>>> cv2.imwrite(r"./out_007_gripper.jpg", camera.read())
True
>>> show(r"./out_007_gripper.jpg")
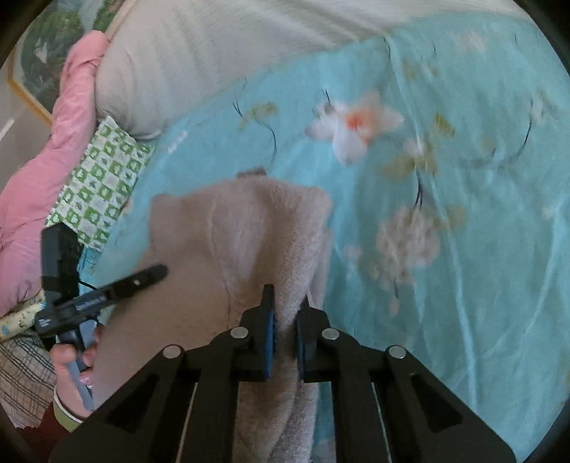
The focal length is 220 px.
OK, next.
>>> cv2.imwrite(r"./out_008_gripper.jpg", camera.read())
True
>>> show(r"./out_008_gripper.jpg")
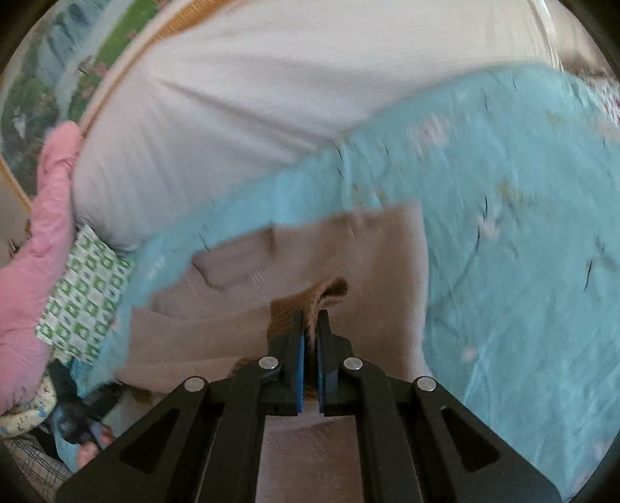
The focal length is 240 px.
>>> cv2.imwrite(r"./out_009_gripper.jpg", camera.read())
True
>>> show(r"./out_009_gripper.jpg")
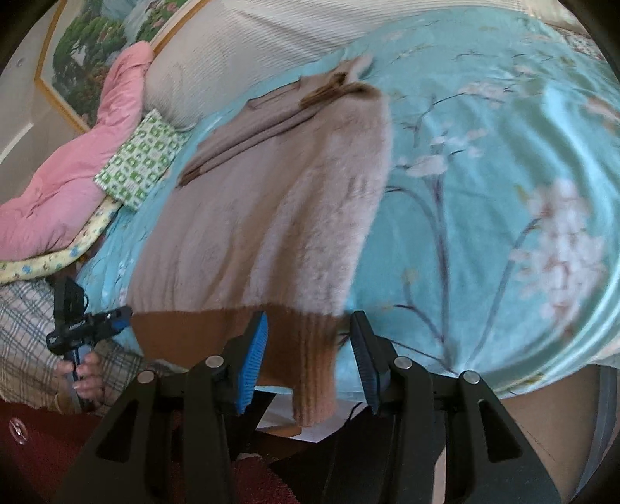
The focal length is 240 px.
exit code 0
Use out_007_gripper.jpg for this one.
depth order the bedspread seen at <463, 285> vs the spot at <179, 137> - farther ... the spot at <179, 137>
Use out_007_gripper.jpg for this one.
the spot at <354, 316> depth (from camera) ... 12cm
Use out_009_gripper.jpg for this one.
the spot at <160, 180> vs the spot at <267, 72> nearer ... the spot at <267, 72>
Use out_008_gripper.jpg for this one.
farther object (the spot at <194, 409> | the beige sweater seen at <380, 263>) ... the beige sweater seen at <380, 263>
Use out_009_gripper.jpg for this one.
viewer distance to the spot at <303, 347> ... 12cm
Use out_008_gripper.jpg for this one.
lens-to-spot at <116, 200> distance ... 44cm
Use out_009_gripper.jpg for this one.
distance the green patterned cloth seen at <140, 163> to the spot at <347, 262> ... 84cm
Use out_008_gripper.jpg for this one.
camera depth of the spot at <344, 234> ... 25cm
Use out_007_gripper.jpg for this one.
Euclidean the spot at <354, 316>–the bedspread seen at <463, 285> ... 7cm
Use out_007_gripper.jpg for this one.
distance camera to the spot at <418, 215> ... 12cm
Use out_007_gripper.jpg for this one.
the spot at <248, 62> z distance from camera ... 33cm
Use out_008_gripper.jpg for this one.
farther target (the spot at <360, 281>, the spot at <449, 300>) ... the spot at <360, 281>
